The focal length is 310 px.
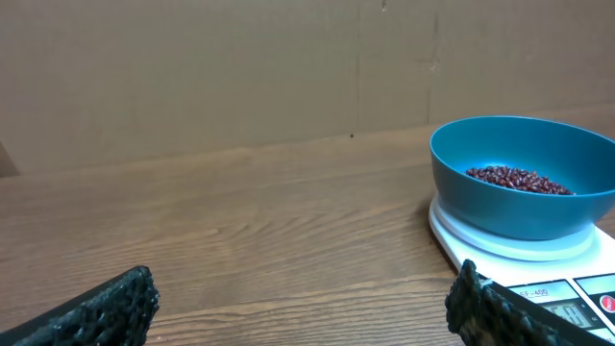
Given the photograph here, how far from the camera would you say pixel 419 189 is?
0.433 m

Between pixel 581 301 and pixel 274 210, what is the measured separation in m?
0.320

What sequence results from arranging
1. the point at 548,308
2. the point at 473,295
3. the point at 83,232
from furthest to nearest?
the point at 83,232
the point at 548,308
the point at 473,295

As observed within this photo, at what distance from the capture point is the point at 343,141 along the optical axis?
59.4cm

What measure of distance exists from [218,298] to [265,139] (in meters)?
0.366

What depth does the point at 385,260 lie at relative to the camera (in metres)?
0.325

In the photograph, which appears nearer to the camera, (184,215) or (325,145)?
(184,215)

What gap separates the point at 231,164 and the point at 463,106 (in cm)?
47.6

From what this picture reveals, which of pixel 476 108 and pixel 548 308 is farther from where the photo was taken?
pixel 476 108

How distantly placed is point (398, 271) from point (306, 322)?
105 millimetres

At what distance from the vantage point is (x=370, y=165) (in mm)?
506

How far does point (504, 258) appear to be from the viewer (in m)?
0.284

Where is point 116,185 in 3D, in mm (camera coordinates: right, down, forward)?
(-323, 20, 520)

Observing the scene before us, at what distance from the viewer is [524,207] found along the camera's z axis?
0.807 feet

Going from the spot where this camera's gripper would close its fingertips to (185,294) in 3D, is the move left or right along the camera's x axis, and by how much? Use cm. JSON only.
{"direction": "left", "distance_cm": 12.2}

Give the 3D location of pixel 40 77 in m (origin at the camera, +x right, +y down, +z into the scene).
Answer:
(-0.449, -0.161, 0.516)

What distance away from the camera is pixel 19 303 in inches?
12.52

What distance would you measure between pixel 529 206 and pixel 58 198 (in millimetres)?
633

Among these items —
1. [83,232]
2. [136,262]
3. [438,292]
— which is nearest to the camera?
[438,292]

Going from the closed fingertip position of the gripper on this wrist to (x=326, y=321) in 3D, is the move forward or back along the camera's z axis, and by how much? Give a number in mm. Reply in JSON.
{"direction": "forward", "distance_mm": 176}

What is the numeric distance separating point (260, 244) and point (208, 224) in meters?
0.088

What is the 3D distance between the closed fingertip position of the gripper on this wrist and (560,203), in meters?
0.238

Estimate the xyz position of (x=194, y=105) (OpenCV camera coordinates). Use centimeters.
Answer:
(-20.9, -12.5, 56.8)

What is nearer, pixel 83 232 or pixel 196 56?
pixel 83 232

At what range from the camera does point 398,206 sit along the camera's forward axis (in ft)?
1.334

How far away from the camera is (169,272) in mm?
338

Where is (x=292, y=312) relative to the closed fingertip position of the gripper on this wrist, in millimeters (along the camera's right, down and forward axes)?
(-14, 92, 186)
